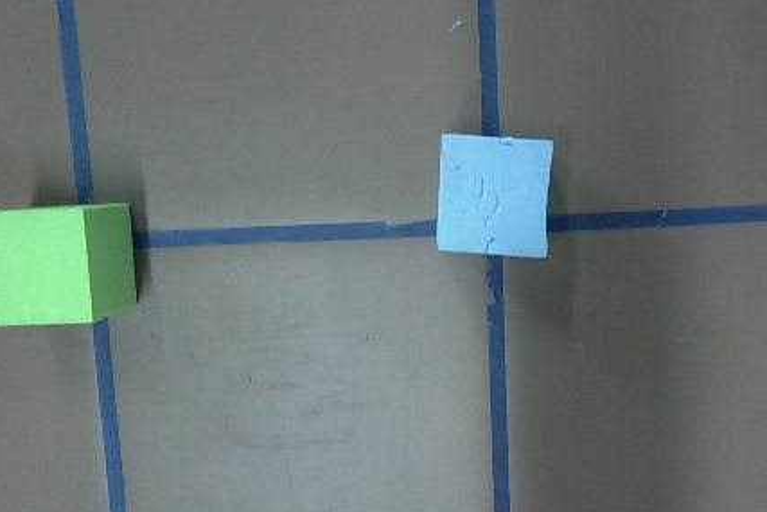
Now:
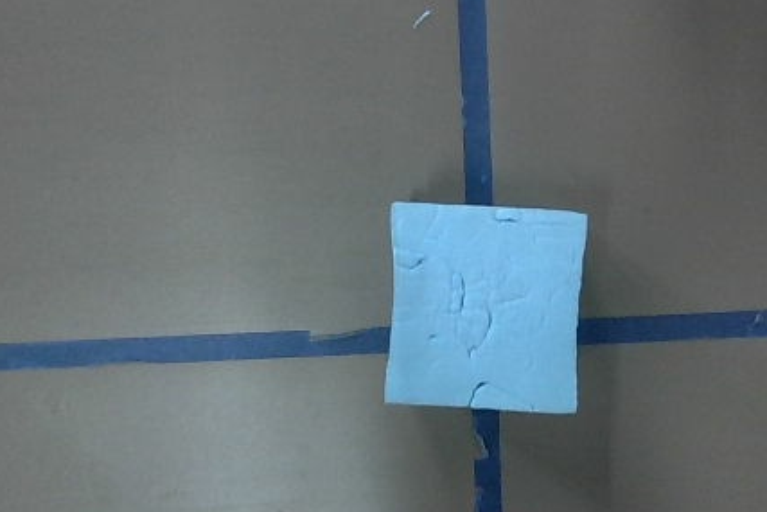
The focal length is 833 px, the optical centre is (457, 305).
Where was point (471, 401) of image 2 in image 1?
[487, 250]
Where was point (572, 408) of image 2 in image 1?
[544, 254]
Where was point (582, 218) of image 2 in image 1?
[551, 143]
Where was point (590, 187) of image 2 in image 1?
[559, 131]
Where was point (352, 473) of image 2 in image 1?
[411, 311]
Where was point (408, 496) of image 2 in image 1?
[446, 326]
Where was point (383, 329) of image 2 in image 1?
[431, 220]
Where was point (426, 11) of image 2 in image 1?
[458, 21]
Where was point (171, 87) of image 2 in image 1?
[303, 69]
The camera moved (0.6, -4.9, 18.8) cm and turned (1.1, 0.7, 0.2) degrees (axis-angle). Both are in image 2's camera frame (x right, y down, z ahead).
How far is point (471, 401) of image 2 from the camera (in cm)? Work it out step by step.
Same point in image 1: (487, 250)
Lens distortion: small
With the camera's turn undone = (487, 250) rotated by (-1.1, -0.7, -0.2) degrees = (477, 266)
Parallax in y = 266 − 401 = -135 px
Pixels from centre = 266 − 305 = -39 px
Depth = (focal length × move down − pixels from centre × move ahead) ÷ parallax = (833 × (-4.9) − (-39) × 18.8) ÷ (-135) = (-4081.7 − (-733.2)) ÷ (-135) = -3348.5 ÷ (-135) = 24.8 cm
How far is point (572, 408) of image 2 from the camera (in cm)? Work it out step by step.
Same point in image 1: (544, 254)
Lens distortion: small
With the camera's turn undone = (544, 254) rotated by (-1.1, -0.7, -0.2) degrees = (533, 270)
Parallax in y = 270 − 408 = -138 px
Pixels from centre = 270 − 305 = -35 px
Depth = (focal length × move down − pixels from centre × move ahead) ÷ parallax = (833 × (-4.9) − (-35) × 18.8) ÷ (-138) = (-4081.7 − (-658)) ÷ (-138) = -3423.7 ÷ (-138) = 24.8 cm
